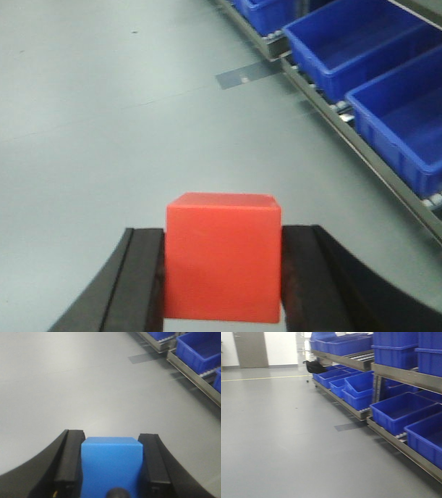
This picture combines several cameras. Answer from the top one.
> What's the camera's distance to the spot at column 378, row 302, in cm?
8.0cm.
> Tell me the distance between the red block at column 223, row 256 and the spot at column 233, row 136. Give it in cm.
144.3cm.
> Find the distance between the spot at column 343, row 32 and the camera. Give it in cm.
155.0cm.
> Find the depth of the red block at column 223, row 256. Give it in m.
0.110m.
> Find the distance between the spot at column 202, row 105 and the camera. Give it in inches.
68.3in.
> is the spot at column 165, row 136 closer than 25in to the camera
No.
